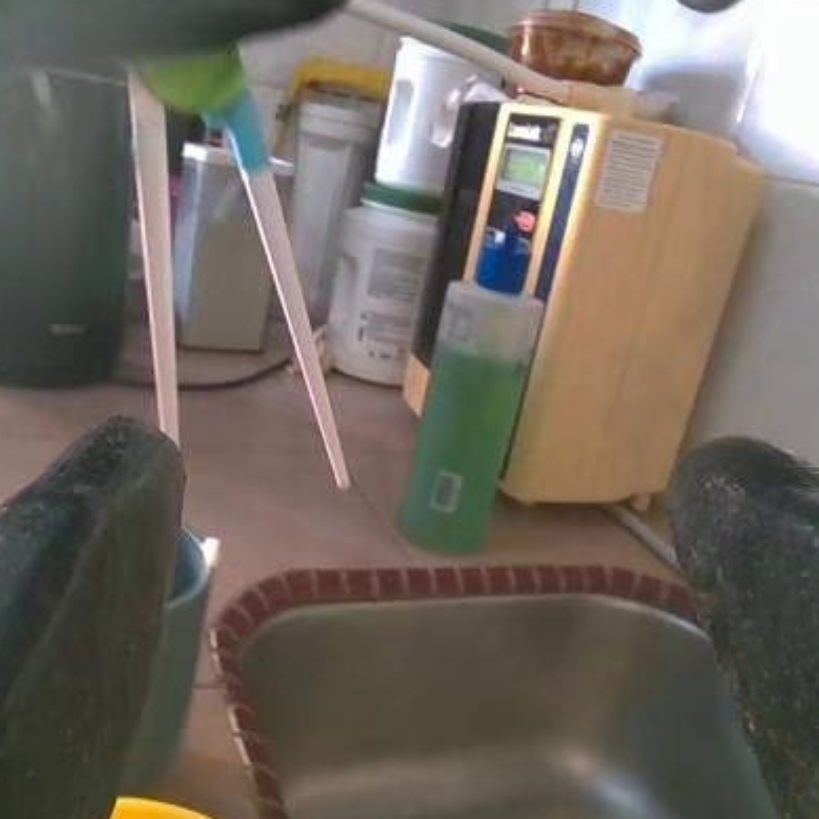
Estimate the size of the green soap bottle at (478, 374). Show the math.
Physical size ≈ 20.5 cm
Edges: (440, 549), (510, 233)
Size in pixels = √((510 − 440)² + (549 − 233)²) = 324 px
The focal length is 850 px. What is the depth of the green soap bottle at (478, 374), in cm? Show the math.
Depth = focal length × physical size ÷ size in pixels = 850 × 20.5 ÷ 324 = 53.8 cm
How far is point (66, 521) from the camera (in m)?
0.071
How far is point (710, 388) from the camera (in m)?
0.661
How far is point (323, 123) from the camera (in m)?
1.011
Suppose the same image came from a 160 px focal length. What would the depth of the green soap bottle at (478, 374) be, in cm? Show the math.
Depth = focal length × physical size ÷ size in pixels = 160 × 20.5 ÷ 324 = 10.1 cm
